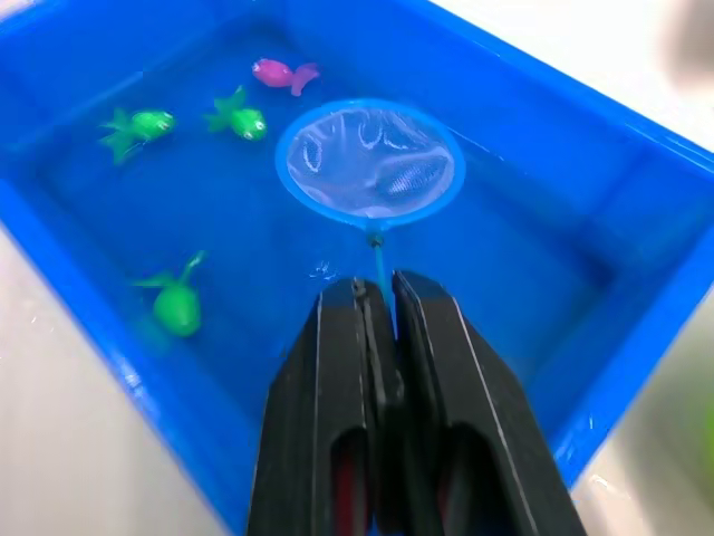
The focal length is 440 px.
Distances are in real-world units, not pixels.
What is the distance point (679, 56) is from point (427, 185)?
0.840ft

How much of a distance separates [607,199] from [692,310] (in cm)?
7.0

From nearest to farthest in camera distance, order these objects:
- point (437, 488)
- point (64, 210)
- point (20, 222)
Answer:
point (437, 488) → point (20, 222) → point (64, 210)

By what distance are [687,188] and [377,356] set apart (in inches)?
6.63

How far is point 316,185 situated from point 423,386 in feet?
0.416

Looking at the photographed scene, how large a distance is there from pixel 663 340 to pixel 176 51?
28.0 cm

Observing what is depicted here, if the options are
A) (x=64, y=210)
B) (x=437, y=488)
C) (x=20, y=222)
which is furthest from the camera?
(x=64, y=210)

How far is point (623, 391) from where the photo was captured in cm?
12.6

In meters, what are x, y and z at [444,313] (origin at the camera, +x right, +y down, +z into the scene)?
(0.014, 0.008, 0.071)

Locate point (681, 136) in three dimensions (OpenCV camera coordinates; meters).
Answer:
(0.128, -0.050, 0.170)

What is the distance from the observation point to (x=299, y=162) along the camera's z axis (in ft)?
0.592

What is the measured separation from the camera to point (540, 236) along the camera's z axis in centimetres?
21.1

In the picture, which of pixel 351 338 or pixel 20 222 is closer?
pixel 351 338

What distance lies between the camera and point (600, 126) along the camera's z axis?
0.594ft

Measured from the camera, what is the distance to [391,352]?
0.230 feet

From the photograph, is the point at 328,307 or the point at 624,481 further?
the point at 624,481

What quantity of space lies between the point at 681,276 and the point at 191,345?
18.6cm

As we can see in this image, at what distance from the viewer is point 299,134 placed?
0.606 ft

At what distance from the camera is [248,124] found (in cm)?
22.9

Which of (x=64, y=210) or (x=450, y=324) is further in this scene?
(x=64, y=210)

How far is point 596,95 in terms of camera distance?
183mm

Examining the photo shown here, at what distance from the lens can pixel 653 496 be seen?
0.166 metres

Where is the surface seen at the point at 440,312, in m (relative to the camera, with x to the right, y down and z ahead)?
(0.013, 0.008, 0.071)
